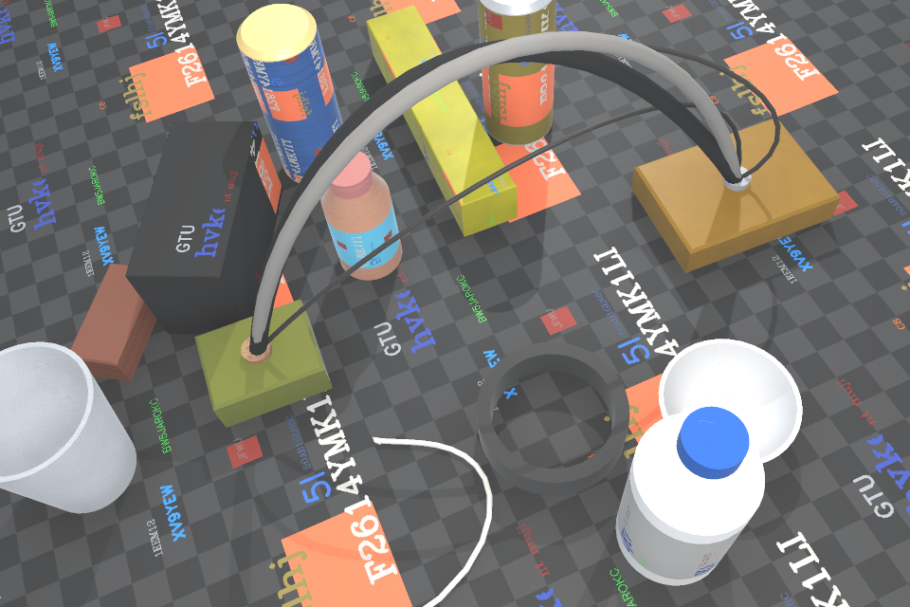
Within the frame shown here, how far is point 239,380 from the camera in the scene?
1.799 ft

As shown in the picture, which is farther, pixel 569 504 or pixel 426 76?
pixel 569 504

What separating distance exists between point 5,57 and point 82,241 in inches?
9.29

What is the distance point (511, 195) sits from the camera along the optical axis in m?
0.611

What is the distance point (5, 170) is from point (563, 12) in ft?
1.574

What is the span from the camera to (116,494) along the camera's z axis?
21.34 inches

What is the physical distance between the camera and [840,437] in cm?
53.2

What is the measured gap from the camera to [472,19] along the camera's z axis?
2.454 feet

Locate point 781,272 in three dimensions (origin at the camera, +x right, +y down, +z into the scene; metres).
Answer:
(0.225, -0.021, 0.595)

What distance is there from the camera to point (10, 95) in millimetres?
742

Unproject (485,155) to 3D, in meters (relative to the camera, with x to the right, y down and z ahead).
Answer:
(0.022, -0.106, 0.619)

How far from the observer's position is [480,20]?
58.5 cm

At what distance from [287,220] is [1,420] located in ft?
0.760

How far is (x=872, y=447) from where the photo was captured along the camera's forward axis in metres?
0.528

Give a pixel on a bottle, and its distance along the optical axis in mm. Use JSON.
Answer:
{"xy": [362, 219], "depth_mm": 559}

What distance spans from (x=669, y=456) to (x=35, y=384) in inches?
14.71

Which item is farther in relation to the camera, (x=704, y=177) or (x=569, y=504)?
(x=704, y=177)
